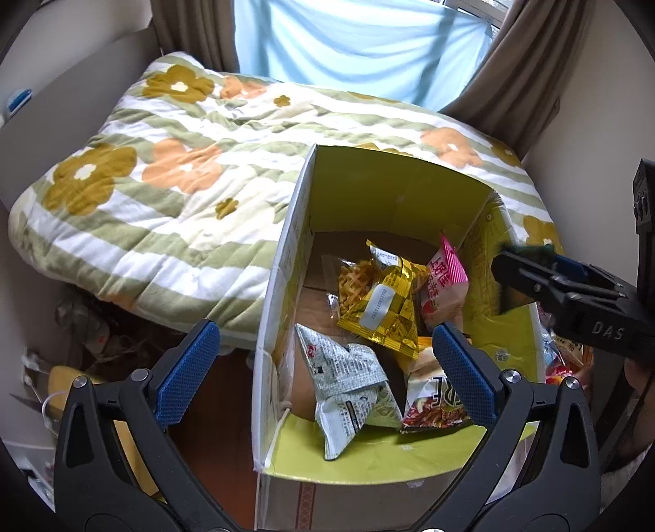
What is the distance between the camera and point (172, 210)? Approx. 57.4cm
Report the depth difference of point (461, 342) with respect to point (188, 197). Approx. -51.6cm
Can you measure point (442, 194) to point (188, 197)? Approx. 61.7cm
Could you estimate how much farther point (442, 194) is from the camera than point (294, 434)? Approx. 12.6cm
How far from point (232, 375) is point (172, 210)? Approx. 61.0cm
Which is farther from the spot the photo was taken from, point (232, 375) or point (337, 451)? Point (232, 375)
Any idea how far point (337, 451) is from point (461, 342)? Approx. 14.2cm
